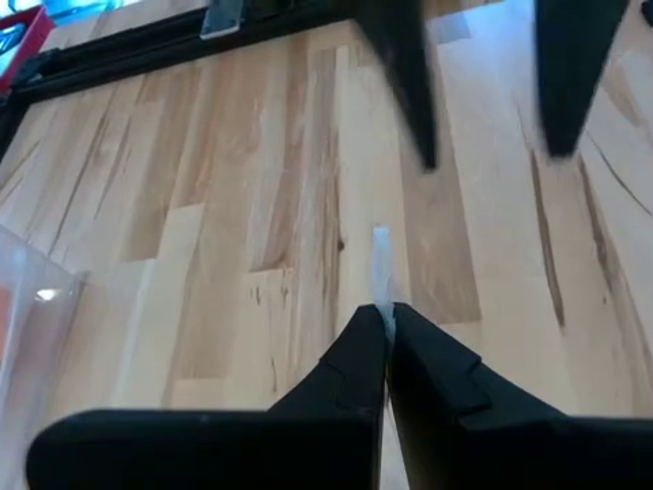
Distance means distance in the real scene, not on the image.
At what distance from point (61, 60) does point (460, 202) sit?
593mm

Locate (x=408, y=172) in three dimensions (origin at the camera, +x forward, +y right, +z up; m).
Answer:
(0.356, 0.067, 0.059)

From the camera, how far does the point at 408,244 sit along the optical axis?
32.4cm

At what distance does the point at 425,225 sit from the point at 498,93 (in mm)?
140

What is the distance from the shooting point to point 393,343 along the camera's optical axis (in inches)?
3.36

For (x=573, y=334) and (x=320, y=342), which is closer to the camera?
(x=573, y=334)

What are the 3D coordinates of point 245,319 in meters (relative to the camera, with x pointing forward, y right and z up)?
(0.332, -0.061, -0.056)

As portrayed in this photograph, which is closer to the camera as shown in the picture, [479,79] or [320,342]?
[320,342]

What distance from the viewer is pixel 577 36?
12.3 cm

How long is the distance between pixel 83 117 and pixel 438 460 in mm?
606

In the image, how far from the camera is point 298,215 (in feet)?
1.205

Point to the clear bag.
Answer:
(378, 266)

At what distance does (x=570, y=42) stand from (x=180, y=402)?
30.8cm

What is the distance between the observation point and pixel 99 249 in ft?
1.368

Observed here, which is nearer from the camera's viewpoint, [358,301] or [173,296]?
[358,301]

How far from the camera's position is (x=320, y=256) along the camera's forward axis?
0.341 metres

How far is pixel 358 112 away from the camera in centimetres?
40.8

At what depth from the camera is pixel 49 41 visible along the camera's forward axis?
2.216 ft
